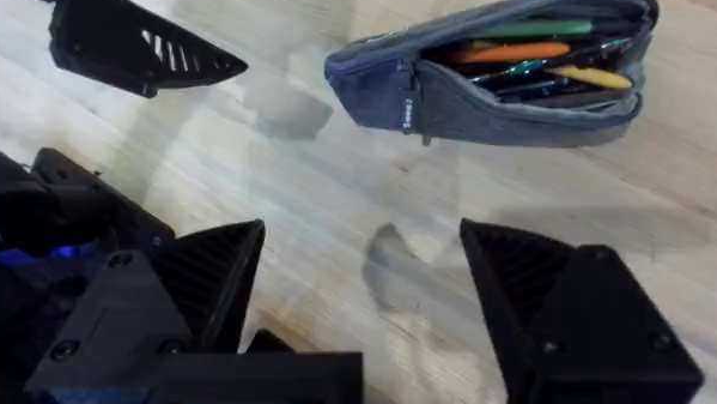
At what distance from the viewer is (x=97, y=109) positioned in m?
0.484

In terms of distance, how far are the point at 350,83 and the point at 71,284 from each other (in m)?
0.366

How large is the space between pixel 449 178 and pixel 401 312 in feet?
0.411

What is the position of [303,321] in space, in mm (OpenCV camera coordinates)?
(-52, 113, 416)

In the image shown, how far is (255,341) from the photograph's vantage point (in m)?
0.421

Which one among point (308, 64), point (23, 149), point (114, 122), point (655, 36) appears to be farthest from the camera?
point (23, 149)

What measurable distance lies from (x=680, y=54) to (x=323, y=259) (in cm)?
33.1

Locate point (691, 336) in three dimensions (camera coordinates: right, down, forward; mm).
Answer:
(246, 99, 328)

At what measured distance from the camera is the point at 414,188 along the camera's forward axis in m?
0.385

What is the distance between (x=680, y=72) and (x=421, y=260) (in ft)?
0.804

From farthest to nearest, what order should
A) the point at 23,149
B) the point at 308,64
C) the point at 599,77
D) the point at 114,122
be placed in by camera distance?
1. the point at 23,149
2. the point at 114,122
3. the point at 308,64
4. the point at 599,77

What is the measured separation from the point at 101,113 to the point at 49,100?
7.9 cm

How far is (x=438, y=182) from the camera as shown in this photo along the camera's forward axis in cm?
37.9

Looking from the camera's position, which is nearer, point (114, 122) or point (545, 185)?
point (545, 185)

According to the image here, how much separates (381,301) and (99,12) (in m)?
0.297

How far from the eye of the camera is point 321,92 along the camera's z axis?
409 millimetres

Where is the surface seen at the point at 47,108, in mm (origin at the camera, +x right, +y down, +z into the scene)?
(-362, -109, 504)

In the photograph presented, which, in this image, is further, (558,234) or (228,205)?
(228,205)

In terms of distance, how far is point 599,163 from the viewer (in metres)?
0.344

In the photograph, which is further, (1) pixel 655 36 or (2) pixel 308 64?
(2) pixel 308 64

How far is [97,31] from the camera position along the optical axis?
8.77 inches

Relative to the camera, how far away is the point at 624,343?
11.0 cm

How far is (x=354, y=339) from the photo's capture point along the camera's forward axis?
0.402 m
